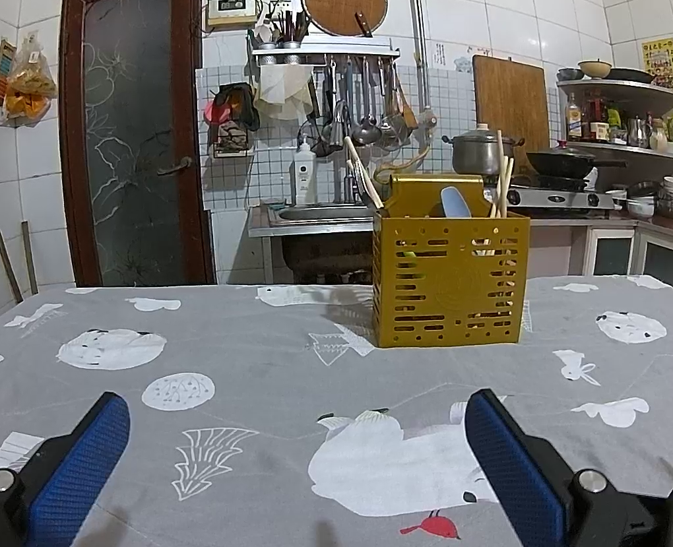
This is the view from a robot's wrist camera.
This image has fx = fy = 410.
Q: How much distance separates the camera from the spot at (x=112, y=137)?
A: 1.45m
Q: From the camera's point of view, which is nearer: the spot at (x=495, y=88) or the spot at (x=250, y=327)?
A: the spot at (x=250, y=327)
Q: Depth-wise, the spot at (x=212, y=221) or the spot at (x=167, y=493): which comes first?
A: the spot at (x=167, y=493)
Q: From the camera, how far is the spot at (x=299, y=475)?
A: 0.22m
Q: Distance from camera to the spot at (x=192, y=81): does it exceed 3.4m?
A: no
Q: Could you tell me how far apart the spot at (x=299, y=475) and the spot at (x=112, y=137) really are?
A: 1.68m
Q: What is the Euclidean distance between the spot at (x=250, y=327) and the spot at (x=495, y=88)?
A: 1.76m
